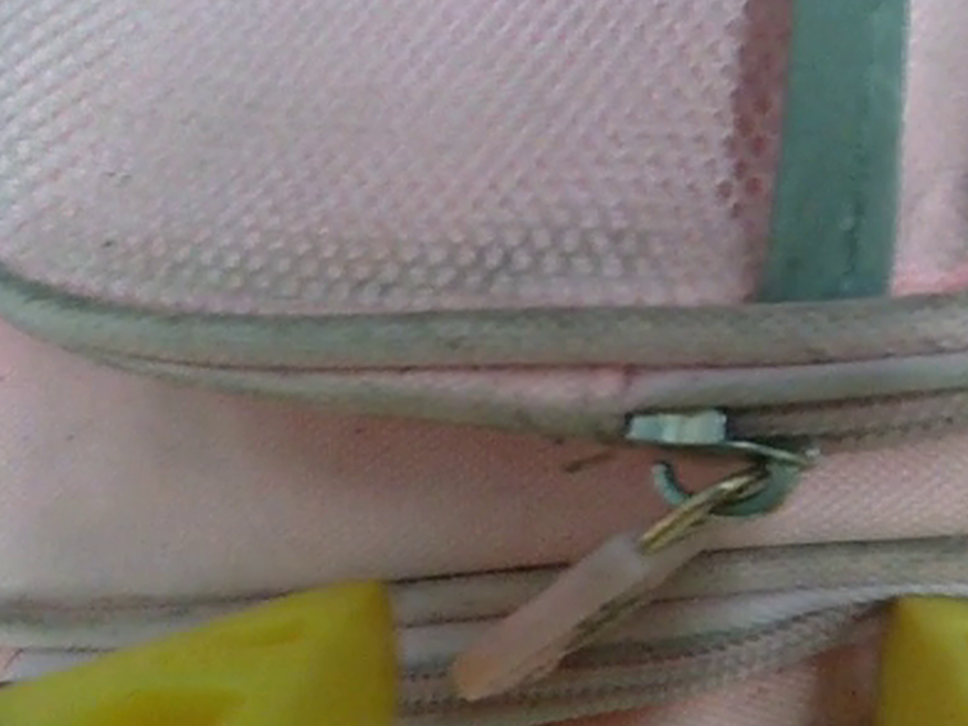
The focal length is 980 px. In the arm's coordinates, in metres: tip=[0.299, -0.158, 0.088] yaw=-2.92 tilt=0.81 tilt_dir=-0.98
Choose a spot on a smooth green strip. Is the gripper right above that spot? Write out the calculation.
Smooth green strip: at (853, 6)
Spot straight below the gripper: (636, 639)
Offset right in the image ≈ 0.028 m
Offset up in the image ≈ 0.046 m
Image right, in the arm's axes = (cos(yaw), sin(yaw)) = (cos(-2.92), sin(-2.92)) = (-0.976, -0.220)
Image up, in the arm's axes = (-sin(yaw), cos(yaw)) = (0.220, -0.976)
Move = offset right · image right + offset up · image up = 0.028 · (-0.976, -0.220) + 0.046 · (0.220, -0.976) = (-0.017, -0.051) m
New position = tip + move = (0.299, -0.158) + (-0.017, -0.051) = (0.282, -0.209) m
Distance to move = √((-0.017)² + (-0.051)²) = 0.054 m
Lined up (within 0.02 m)? 0.054 ≥ 0.02, so no
